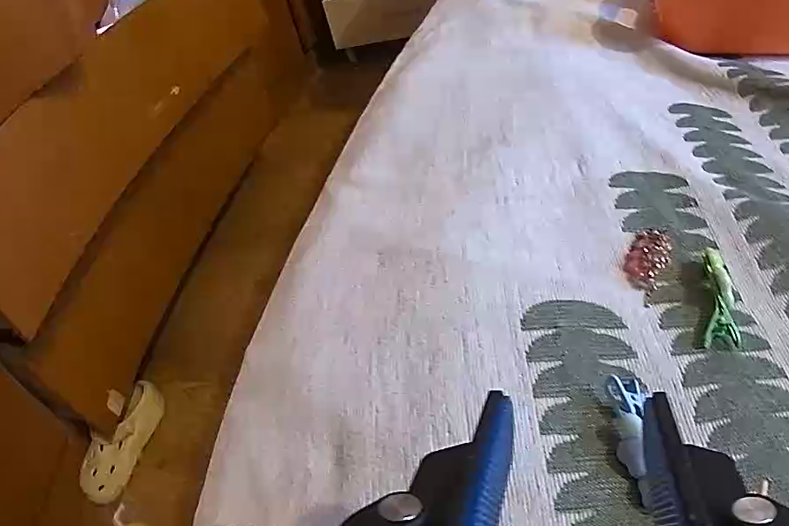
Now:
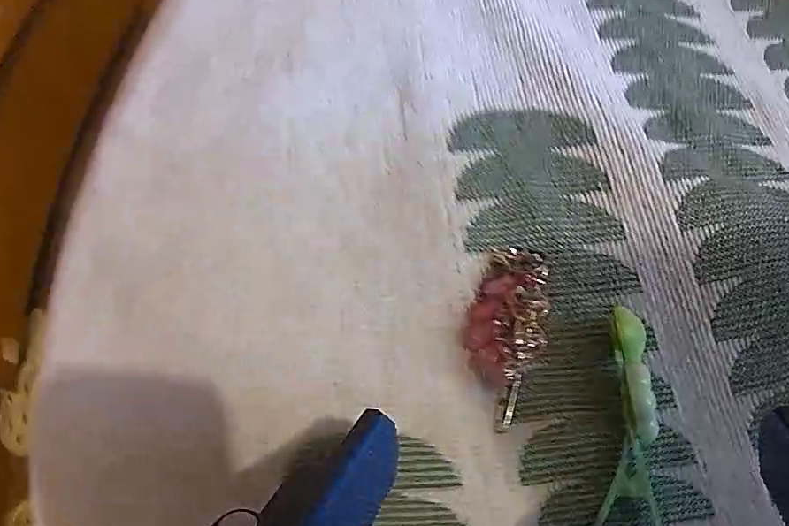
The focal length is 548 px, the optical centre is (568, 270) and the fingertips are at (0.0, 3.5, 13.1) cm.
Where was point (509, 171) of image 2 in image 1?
[641, 198]
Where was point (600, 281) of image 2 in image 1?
[695, 246]
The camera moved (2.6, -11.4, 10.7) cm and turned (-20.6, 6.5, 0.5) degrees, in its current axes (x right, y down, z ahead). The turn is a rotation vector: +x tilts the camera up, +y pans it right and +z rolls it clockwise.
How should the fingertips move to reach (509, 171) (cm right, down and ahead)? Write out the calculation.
In image 1: (641, 198)
Lens distortion: small
Corrected for the turn = (641, 198) rotated by (20.6, -6.5, -0.5) degrees = (581, -21)
Shift in y = -21 − 171 = -192 px
Pixels from centre = -21 − 270 = -291 px
Depth = (focal length × move down − pixels from centre × move ahead) ÷ shift = (548 × (-11.4) − (-291) × 10.7) ÷ (-192) = (-6247.2 − (-3113.7)) ÷ (-192) = -3133.5 ÷ (-192) = 16.3 cm
Right of the camera = (x − centre x) × depth ÷ focal length = (509 − 568) × 16.3 ÷ 548 = -1.8 cm
Down from the camera = (y − centre y) × depth ÷ focal length = (171 − 270) × 16.3 ÷ 548 = -2.9 cm
Offset = (right, down, depth) − fingertips = (-1.8, -2.9, 16.3) − (0.0, 3.5, 13.1) = (-1.8, -6.4, 3.2) cm
Between the fingers? no
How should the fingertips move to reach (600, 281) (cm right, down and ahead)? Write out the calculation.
In image 1: (695, 246)
Lens distortion: small
Corrected for the turn = (695, 246) rotated by (20.6, -6.5, -0.5) degrees = (637, 38)
Shift in y = 38 − 281 = -243 px
Pixels from centre = 38 − 270 = -232 px
Depth = (focal length × move down − pixels from centre × move ahead) ÷ shift = (548 × (-11.4) − (-232) × 10.7) ÷ (-243) = (-6247.2 − (-2482.4)) ÷ (-243) = -3764.8 ÷ (-243) = 15.5 cm
Right of the camera = (x − centre x) × depth ÷ focal length = (600 − 568) × 15.5 ÷ 548 = 0.9 cm
Down from the camera = (y − centre y) × depth ÷ focal length = (281 − 270) × 15.5 ÷ 548 = 0.3 cm
Offset = (right, down, depth) − fingertips = (0.9, 0.3, 15.5) − (0.0, 3.5, 13.1) = (0.9, -3.2, 2.4) cm
Between the fingers? no
